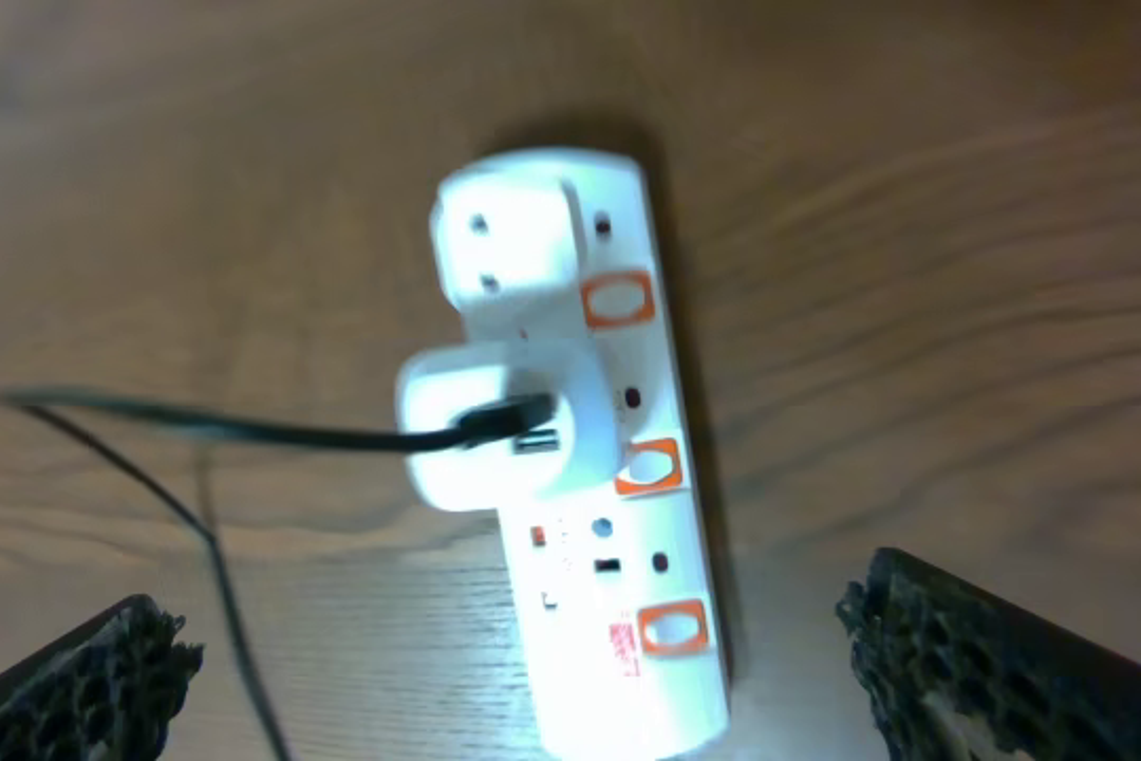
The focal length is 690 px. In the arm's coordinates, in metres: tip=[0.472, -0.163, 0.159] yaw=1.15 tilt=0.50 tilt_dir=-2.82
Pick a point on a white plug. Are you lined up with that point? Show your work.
White plug: at (563, 457)
Where the gripper would land: (622, 475)
Gap right in the image ≈ -0.015 m
Gap up in the image ≈ 0.005 m
Image right, in the arm's axes = (cos(yaw), sin(yaw)) = (cos(1.15), sin(1.15)) = (0.408, 0.913)
Image up, in the arm's axes = (-sin(yaw), cos(yaw)) = (-0.913, 0.408)
Move = gap right * image right + gap up * image up = -0.015 * (0.408, 0.913) + 0.005 * (-0.913, 0.408) = (-0.011, -0.012) m
New position = tip + move = (0.472, -0.163) + (-0.011, -0.012) = (0.461, -0.175) m
Distance to move = sqrt((-0.011)^2 + (-0.012)^2) = 0.016 m
Lined up (within 0.02 m)? 0.016 < 0.02, so yes
